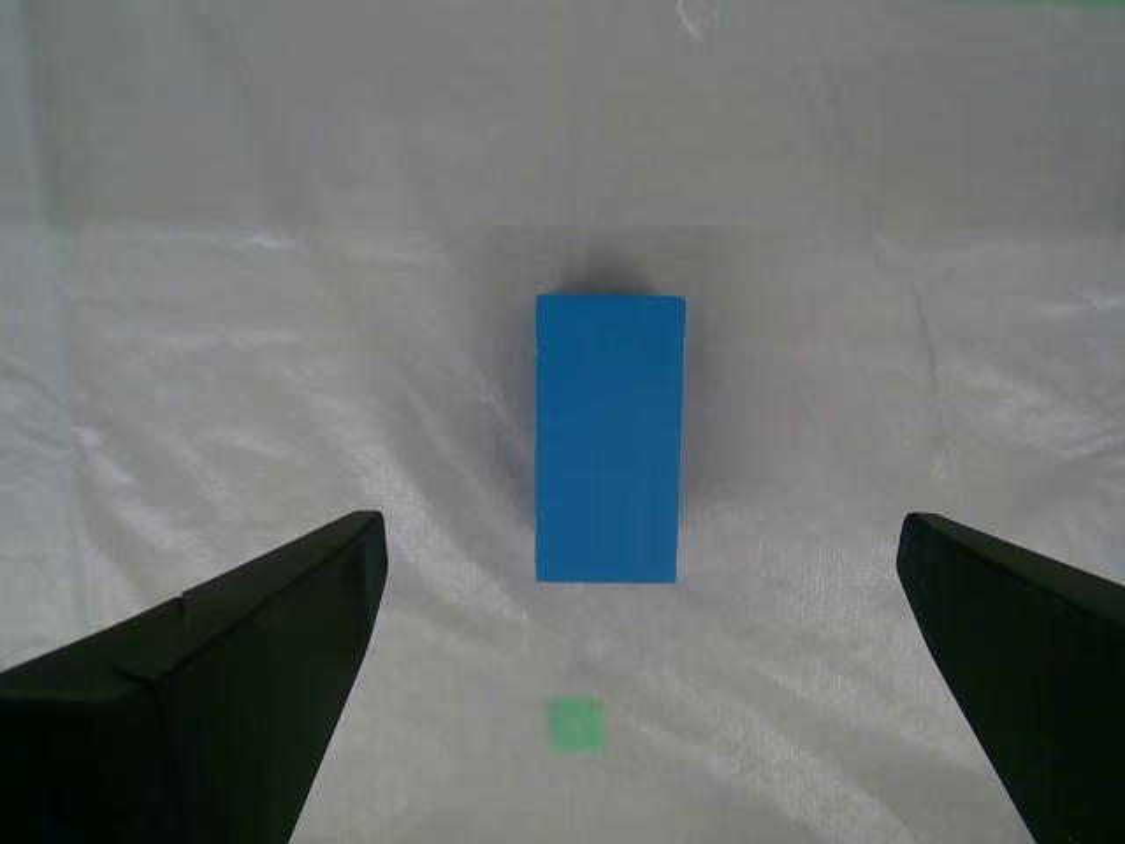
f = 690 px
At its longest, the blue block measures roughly 78 millimeters.
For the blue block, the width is 38 millimeters.
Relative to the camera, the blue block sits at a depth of 183 millimeters.
